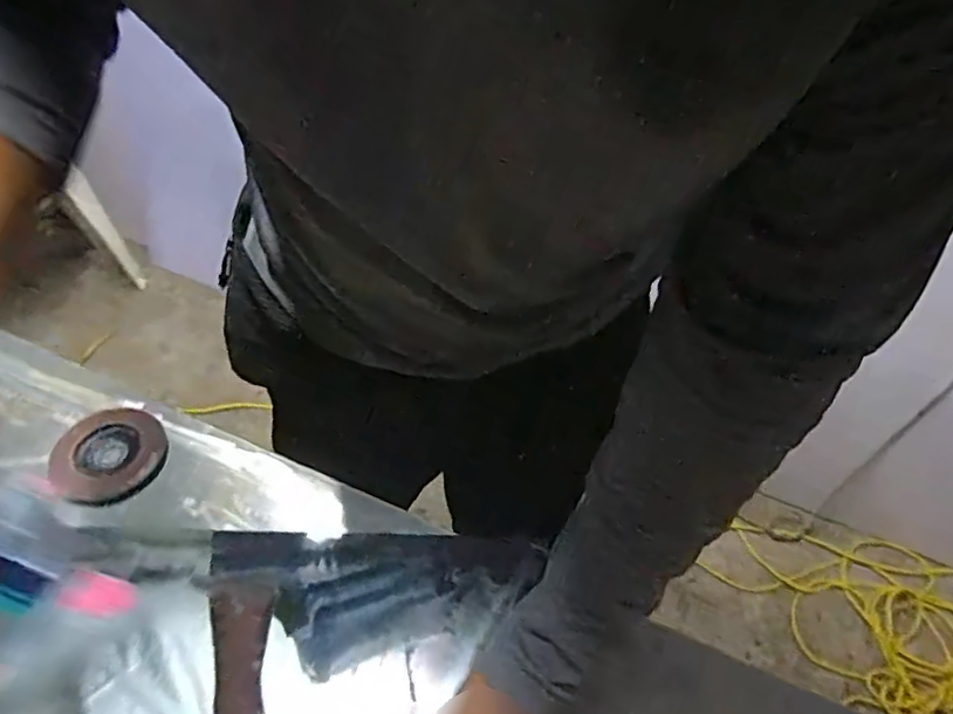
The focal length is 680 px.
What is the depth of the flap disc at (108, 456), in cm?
61.3
